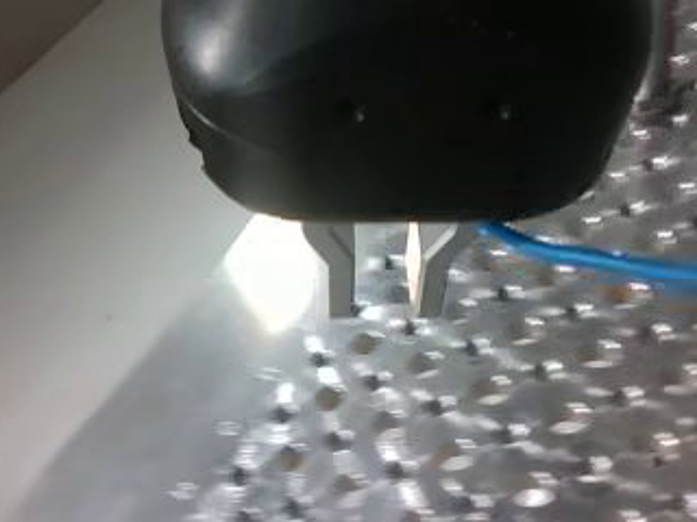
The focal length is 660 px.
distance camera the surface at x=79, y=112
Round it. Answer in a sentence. From where the picture was taken, the surface at x=79, y=112 is about 192 cm away.
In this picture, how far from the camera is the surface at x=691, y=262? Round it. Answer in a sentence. The distance between the lens and the surface at x=691, y=262 is 18 cm.
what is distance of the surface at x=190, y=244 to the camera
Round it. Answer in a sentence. The surface at x=190, y=244 is at a depth of 136 cm.
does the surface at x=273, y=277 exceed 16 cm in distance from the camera yes
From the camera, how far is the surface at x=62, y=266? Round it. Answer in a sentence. The surface at x=62, y=266 sits 146 cm from the camera.
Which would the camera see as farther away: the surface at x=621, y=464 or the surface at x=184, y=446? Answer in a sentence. When the surface at x=621, y=464 and the surface at x=184, y=446 are compared by camera distance, the farther is the surface at x=184, y=446.
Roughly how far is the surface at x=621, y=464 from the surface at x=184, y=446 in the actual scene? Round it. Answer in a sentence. The direct distance between the surface at x=621, y=464 and the surface at x=184, y=446 works out to 12 cm.
